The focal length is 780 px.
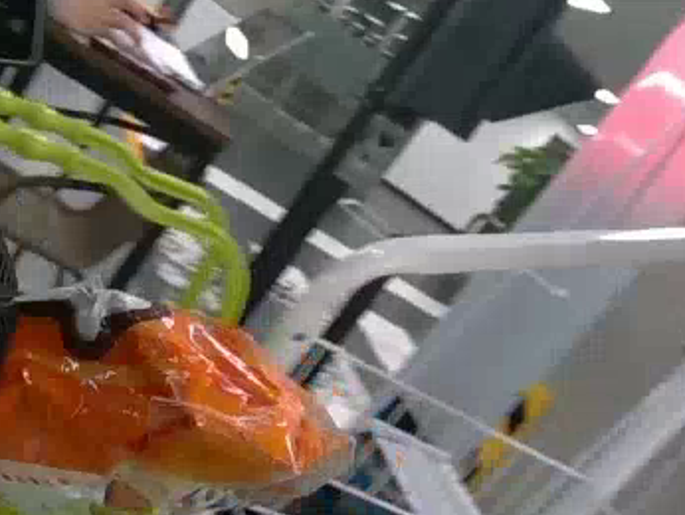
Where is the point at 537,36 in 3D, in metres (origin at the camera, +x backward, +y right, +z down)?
(-1.821, 0.435, -0.497)

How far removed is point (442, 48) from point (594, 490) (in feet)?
4.848

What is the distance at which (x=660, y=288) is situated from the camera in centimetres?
191.6

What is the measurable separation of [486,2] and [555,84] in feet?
0.812

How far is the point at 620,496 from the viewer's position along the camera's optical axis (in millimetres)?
1652

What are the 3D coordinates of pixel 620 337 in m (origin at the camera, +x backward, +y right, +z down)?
(-1.949, 0.673, 0.198)

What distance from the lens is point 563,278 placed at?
212.6 centimetres

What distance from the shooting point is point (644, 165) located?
2.018m

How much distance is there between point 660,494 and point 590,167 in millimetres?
970

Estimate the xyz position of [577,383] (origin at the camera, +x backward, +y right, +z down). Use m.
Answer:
(-1.992, 0.584, 0.318)

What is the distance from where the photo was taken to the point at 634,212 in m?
1.984

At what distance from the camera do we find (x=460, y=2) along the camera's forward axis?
1.824m

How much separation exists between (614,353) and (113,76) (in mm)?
1371

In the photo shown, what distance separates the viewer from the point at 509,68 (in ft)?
6.016

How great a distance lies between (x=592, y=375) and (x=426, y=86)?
0.816 m

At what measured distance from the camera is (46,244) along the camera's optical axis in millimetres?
1813

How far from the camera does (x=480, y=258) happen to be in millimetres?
407
